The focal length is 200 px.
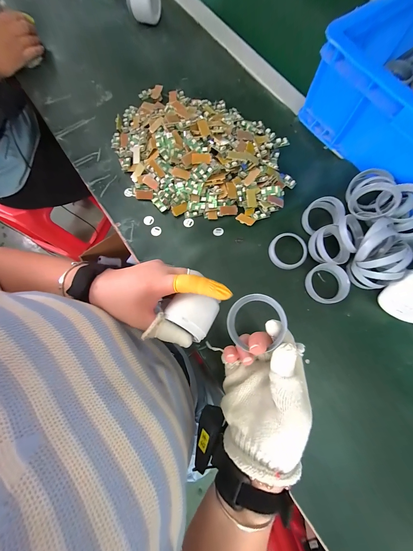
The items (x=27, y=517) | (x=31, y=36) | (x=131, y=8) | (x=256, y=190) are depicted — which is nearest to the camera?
(x=27, y=517)

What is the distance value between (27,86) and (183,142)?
41.0 cm

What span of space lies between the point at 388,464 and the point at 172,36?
0.902m

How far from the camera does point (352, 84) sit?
0.299 m

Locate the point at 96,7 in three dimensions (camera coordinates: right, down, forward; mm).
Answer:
(-287, -698, 528)

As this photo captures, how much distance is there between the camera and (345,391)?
0.314 m

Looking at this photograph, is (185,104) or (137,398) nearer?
(137,398)

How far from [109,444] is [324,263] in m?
0.334

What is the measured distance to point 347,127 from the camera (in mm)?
332

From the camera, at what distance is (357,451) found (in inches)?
11.74

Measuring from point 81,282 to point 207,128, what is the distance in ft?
1.004

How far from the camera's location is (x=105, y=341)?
0.665 ft

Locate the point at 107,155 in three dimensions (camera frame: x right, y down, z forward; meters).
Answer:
(-0.186, -0.226, 0.382)

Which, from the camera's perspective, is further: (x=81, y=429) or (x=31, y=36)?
(x=31, y=36)

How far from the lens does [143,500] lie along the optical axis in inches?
5.68

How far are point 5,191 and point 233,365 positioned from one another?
775 mm

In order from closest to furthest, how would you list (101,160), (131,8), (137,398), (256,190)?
(137,398), (256,190), (101,160), (131,8)

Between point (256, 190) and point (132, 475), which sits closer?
point (132, 475)

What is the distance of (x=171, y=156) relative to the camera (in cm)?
33.7

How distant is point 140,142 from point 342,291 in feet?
1.375

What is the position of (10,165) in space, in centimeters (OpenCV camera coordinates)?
(-51.8, -29.1, 53.4)

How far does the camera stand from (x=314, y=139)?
15.42 inches

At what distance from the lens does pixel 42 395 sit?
0.154 m
